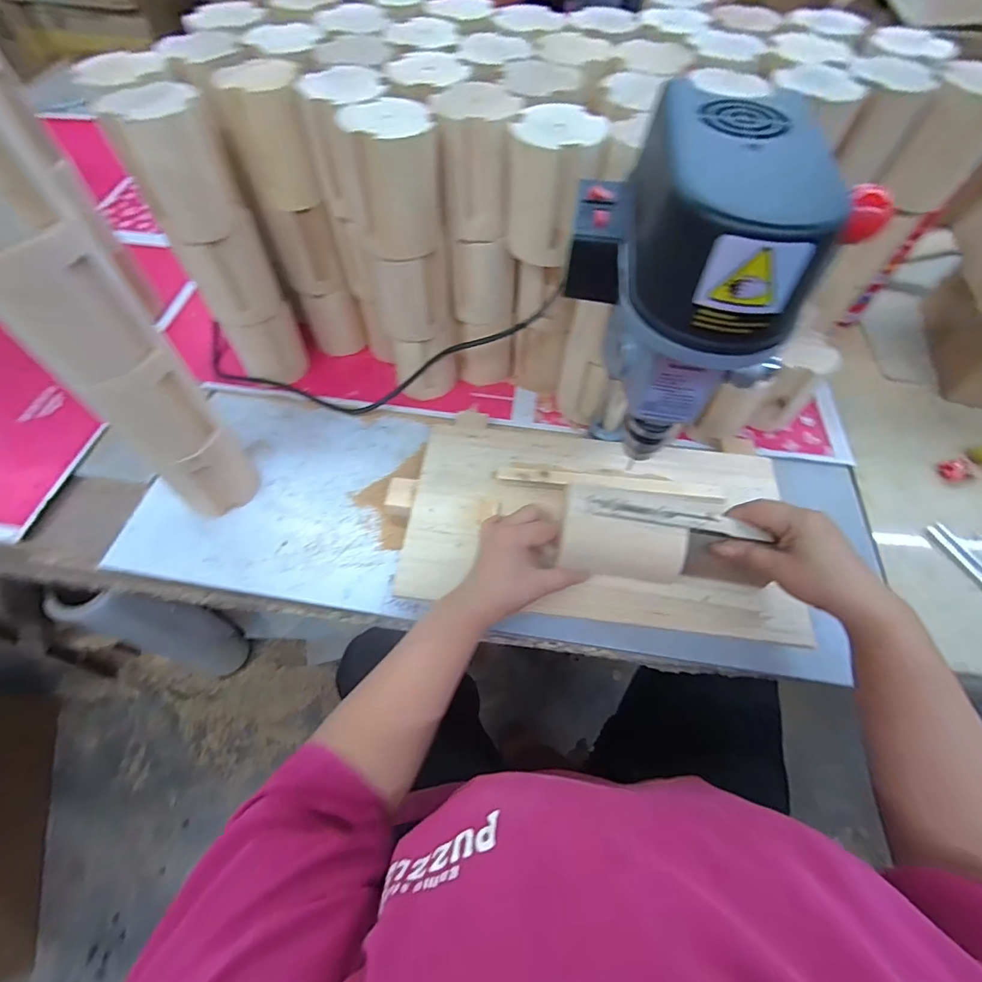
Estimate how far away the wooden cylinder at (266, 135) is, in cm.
46.2
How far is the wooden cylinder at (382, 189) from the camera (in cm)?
41.9
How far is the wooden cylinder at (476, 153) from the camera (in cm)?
44.2
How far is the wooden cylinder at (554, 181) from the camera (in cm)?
41.7
